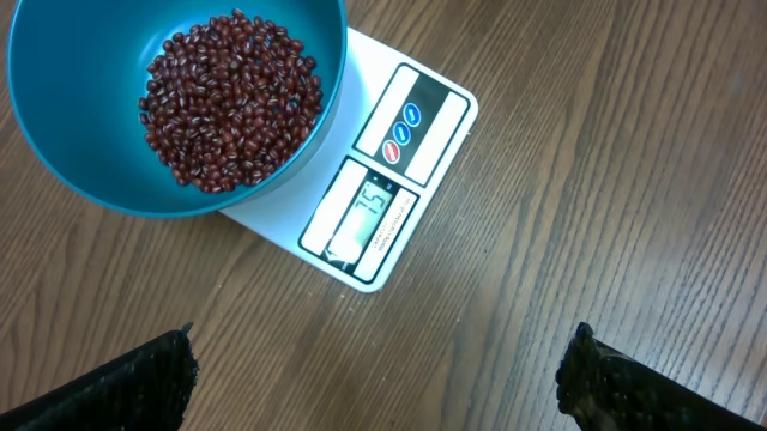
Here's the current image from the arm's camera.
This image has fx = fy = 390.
Query: I'm the arm. In my wrist camera, how far is the bowl at <84, 42> above or below where I'm pointing? Tell me briefly.
Result: 6.5 cm up in the tool frame.
Query: Tell me the distance between the camera and the bowl at <84, 42>. Answer in a sentence.
Result: That's 21.7 cm.
Query: i need the depth for the display at <366, 211>
Tell me briefly.
Result: 25.6 cm from the camera.
Query: Does reaching the scale at <339, 214> mean moving the hand left or right? Tell me briefly.
Result: Left, judging by the image.
Query: gripper pushed 10 cm where it points... still short of the scale at <339, 214>?
Result: yep
